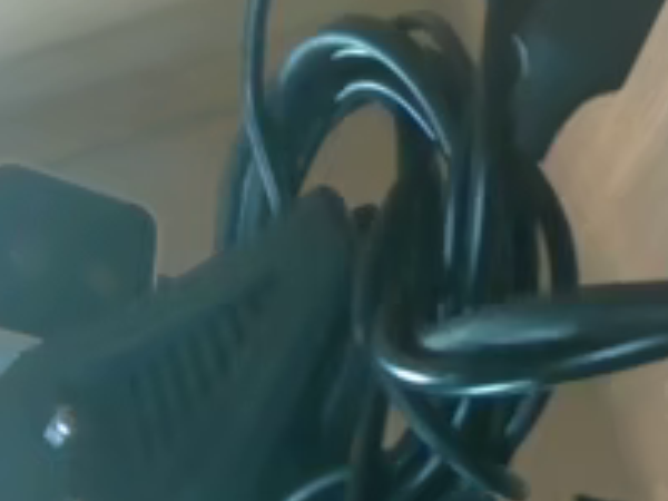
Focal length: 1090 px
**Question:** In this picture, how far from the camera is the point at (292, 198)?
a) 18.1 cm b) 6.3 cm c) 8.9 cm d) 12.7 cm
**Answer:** a) 18.1 cm

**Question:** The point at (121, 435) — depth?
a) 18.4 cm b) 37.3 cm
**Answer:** a) 18.4 cm

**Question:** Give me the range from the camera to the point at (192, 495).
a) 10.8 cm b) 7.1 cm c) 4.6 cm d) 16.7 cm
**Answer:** d) 16.7 cm

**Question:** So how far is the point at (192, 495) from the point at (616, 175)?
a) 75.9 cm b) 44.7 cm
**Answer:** b) 44.7 cm

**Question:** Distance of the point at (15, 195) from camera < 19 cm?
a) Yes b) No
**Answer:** b) No

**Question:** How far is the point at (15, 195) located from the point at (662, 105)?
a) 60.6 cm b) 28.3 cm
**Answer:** b) 28.3 cm

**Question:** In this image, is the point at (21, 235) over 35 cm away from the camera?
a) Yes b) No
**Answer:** b) No

